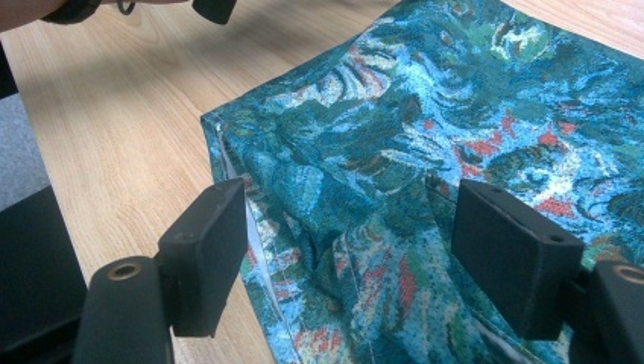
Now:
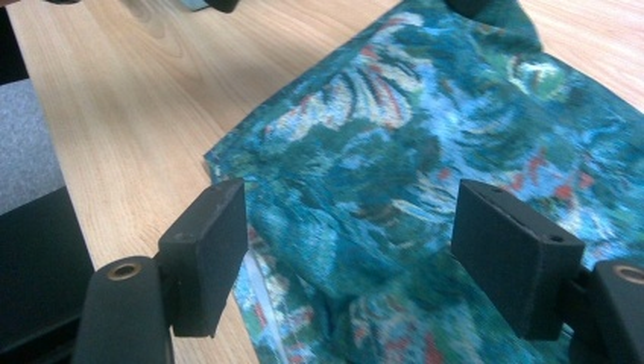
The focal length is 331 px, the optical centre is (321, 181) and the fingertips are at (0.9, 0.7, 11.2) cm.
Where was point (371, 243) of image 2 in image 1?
[359, 190]
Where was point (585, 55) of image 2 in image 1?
[574, 1]
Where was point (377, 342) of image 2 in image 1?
[357, 272]
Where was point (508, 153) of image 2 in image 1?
[478, 115]
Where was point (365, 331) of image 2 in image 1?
[345, 263]
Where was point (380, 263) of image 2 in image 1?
[364, 201]
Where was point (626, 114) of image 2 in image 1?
[618, 57]
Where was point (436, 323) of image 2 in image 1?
[410, 248]
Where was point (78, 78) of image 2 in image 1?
[57, 71]
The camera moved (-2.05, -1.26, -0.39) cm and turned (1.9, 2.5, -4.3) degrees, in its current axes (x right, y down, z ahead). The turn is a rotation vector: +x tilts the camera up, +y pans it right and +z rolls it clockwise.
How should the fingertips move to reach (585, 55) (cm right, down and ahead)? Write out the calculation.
In image 1: (574, 1)
Lens distortion: small
Corrected for the turn = (574, 1) rotated by (-1.9, -2.5, 4.3) degrees = (560, 38)
Shift in x = 560 - 585 = -25 px
Pixels from centre = 560 - 321 = 239 px
Depth = (focal length * move right - pixels from centre * move ahead) / shift = (331 * (-2.05) - 239 * (-0.39)) / (-25) = (-678.55 - (-93.21)) / (-25) = -585.34 / (-25) = 23.4 cm
Right of the camera ≈ 18.9 cm
Down from the camera ≈ -9.0 cm
From the fingertips = (right, down, depth) - fingertips = (18.9, -9.0, 23.4) - (0.9, 0.7, 11.2) = (18.0, -9.7, 12.2) cm
Would closing now pinch that exact spot? no
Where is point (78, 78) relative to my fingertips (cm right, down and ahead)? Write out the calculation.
In image 1: (57, 71)
Lens distortion: small
Corrected for the turn = (57, 71) rotated by (-1.9, -2.5, 4.3) degrees = (45, 59)
Shift in x = 45 - 78 = -33 px
Pixels from centre = 45 - 321 = -276 px
Depth = (focal length * move right - pixels from centre * move ahead) / shift = (331 * (-2.05) - (-276) * (-0.39)) / (-33) = (-678.55 - 107.64) / (-33) = -786.19 / (-33) = 23.8 cm
Right of the camera ≈ -17.7 cm
Down from the camera ≈ -7.5 cm
From the fingertips = (right, down, depth) - fingertips = (-17.7, -7.5, 23.8) - (0.9, 0.7, 11.2) = (-18.6, -8.2, 12.6) cm
Would closing now pinch that exact spot? no
